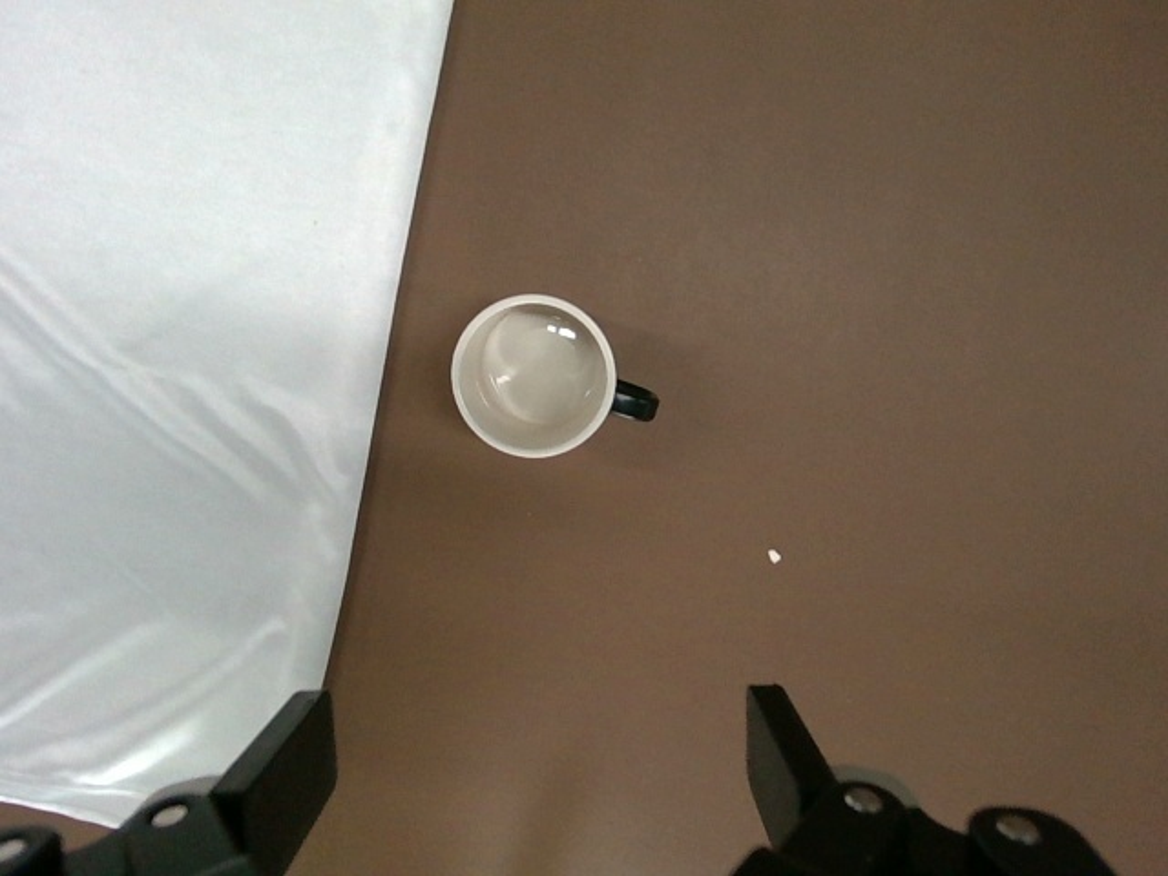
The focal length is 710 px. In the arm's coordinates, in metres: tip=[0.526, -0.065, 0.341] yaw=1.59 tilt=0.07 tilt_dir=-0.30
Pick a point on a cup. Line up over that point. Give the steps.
Cup: pixel (533, 369)
Going straight down, the gripper lands at: (578, 437)
Error right in the image ≈ -0.030 m
Error up in the image ≈ 0.049 m
Image right, in the arm's axes = (cos(yaw), sin(yaw)) = (cos(1.59), sin(1.59)) = (-0.019, 1.000)
Image up, in the arm's axes = (-sin(yaw), cos(yaw)) = (-1.000, -0.019)
Move = error right · image right + error up · image up = -0.030 · (-0.019, 1.000) + 0.049 · (-1.000, -0.019) = (-0.048, -0.031) m
Goal = tip + move = (0.526, -0.065) + (-0.048, -0.031) = (0.478, -0.096) m
Length of the move = √((-0.048)² + (-0.031)²) = 0.057 m
Already lined up (within 0.02 m)? 0.057 ≥ 0.02, so no
